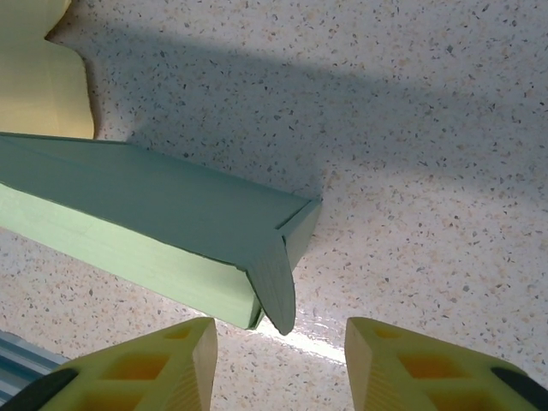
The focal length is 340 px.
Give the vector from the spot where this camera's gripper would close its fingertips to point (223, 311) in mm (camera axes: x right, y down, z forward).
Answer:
(-22, 5, 37)

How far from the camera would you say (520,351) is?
0.653ft

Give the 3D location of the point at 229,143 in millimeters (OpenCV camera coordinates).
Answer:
(-32, -45, 232)

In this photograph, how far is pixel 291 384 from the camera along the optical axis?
233 mm

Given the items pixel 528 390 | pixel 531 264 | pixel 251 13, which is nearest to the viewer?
pixel 528 390

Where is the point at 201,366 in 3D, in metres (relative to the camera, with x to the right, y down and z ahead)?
(-0.017, 0.037, 0.079)

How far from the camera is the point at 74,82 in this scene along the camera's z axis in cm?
24.9

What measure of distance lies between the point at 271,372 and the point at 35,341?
8.19 inches

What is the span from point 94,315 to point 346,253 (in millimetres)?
206

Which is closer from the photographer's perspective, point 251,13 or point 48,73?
point 251,13

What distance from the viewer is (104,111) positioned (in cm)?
25.3

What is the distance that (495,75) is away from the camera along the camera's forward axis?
0.631 ft

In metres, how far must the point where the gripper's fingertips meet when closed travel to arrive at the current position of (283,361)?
0.158

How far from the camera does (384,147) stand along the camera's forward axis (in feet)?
0.686

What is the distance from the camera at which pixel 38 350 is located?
28.4cm

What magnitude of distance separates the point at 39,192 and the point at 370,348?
112 millimetres

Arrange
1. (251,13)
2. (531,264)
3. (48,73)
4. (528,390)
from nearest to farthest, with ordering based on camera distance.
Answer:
(528,390) < (531,264) < (251,13) < (48,73)

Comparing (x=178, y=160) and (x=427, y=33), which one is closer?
(x=427, y=33)

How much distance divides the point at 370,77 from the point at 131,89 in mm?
170

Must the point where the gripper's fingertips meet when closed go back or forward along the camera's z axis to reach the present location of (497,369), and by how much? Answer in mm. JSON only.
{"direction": "back", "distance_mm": 31}

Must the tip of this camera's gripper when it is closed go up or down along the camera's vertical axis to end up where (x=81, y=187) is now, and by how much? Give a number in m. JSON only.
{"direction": "up", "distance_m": 0.043}

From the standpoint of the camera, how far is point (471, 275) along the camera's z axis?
20.2 cm

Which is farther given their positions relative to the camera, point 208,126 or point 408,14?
point 208,126

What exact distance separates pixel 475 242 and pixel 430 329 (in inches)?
2.40

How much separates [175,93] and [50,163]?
12.2 cm

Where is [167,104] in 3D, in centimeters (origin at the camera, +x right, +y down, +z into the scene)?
(-7.8, -7.5, 24.1)

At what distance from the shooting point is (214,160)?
0.235m
